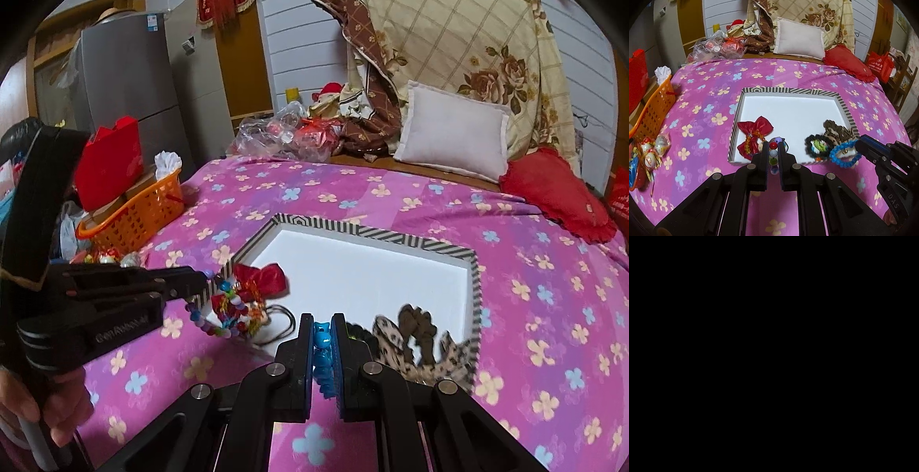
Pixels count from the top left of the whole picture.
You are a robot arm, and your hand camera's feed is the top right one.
**Estimate the true distance between the striped box at 845,106 and the surface at 815,36. Measure in cm.**
roughly 73.5 cm

**How much extra distance from the camera does the striped box at 845,106 have compared with the surface at 788,210, in cm?**
Looks like 14.2 cm.

**Please tell me the depth of the surface at 800,57 as seen from the camera. Measure in cm.**
The camera is 71.5 cm from the surface at 800,57.

